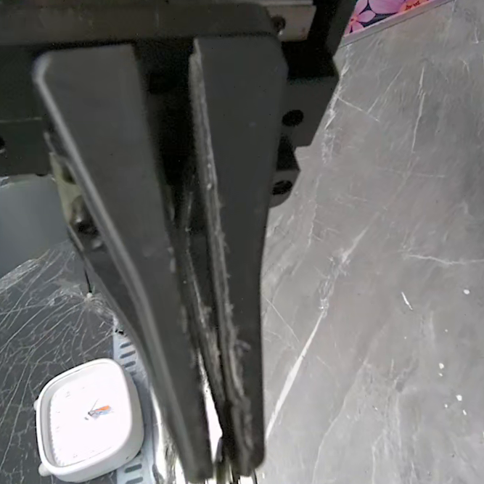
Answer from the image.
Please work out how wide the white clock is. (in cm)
approximately 10.1 cm
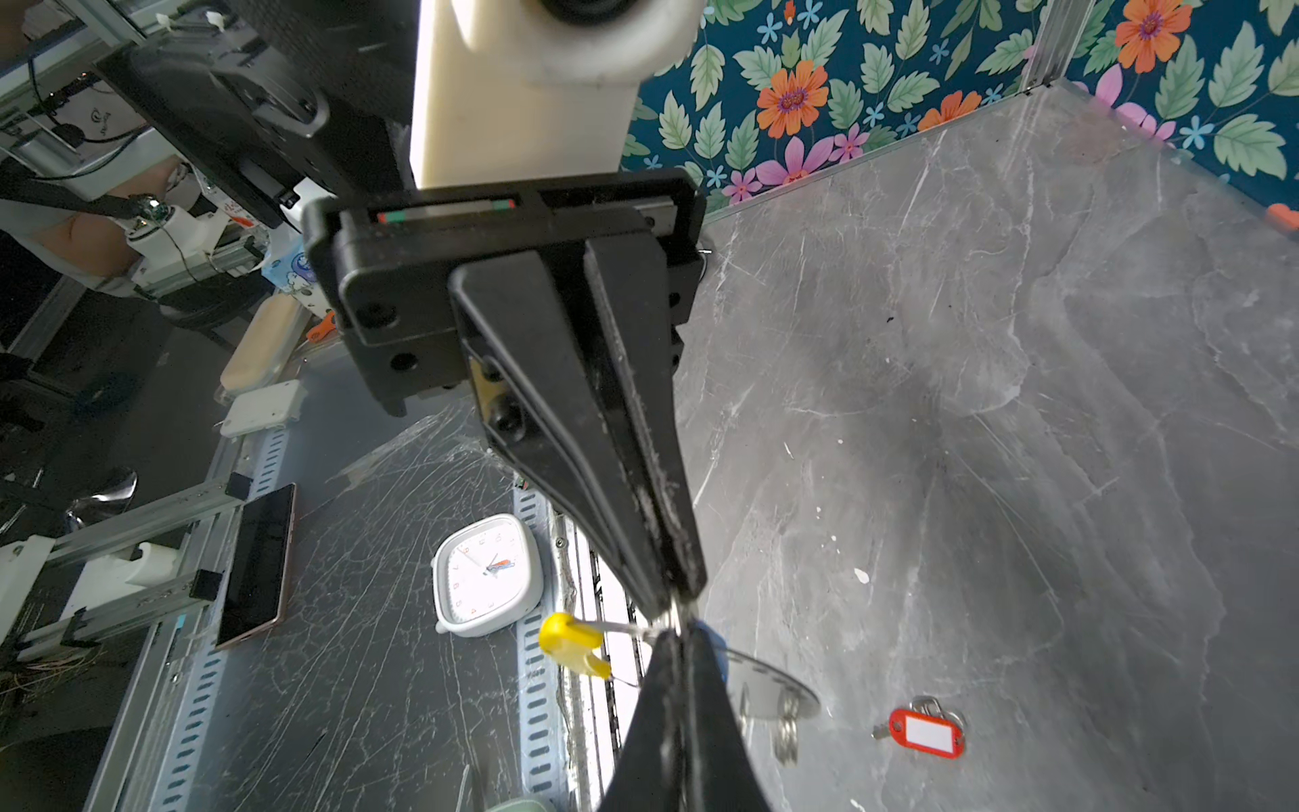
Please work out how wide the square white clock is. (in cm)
approximately 10.0 cm
